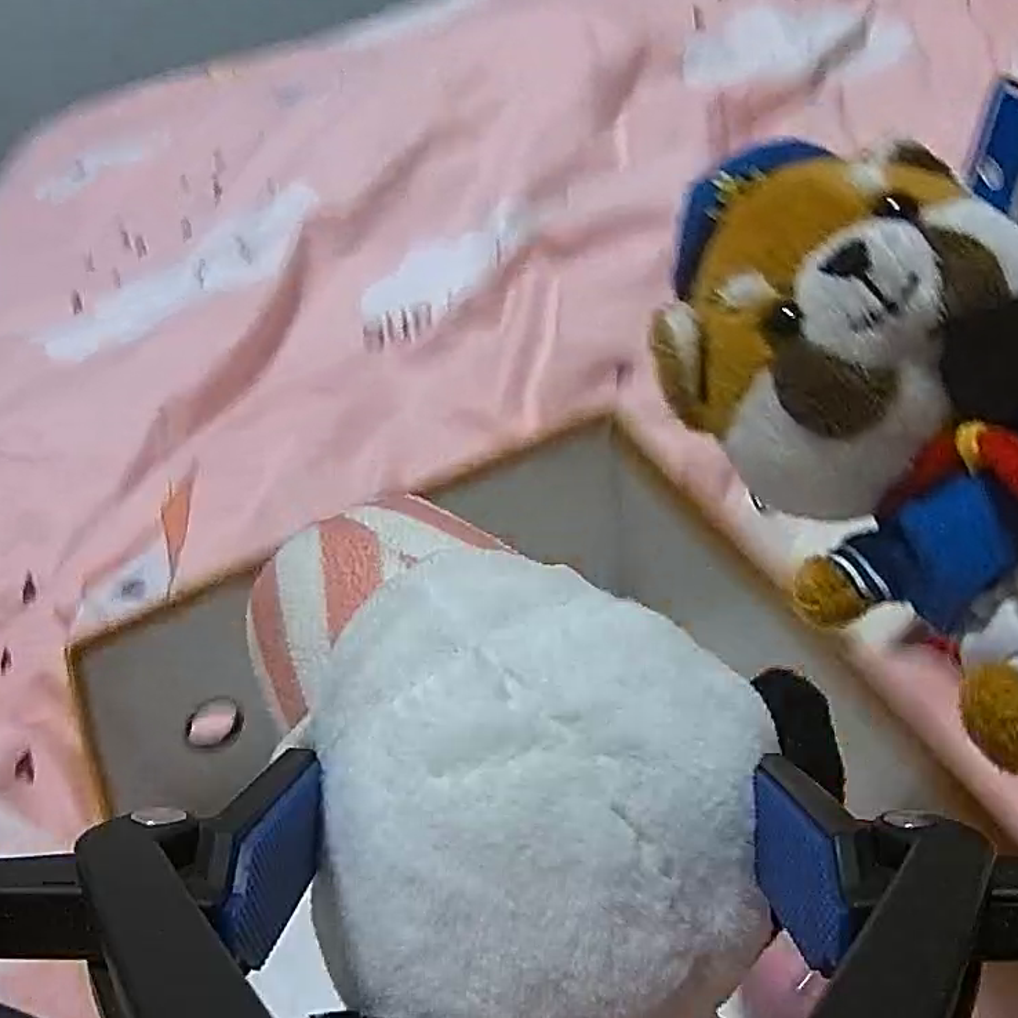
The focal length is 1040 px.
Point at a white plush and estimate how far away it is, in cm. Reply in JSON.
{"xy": [535, 872], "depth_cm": 12.1}
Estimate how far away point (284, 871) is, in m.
0.12
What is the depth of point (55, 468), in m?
0.59
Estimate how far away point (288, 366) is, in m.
0.64
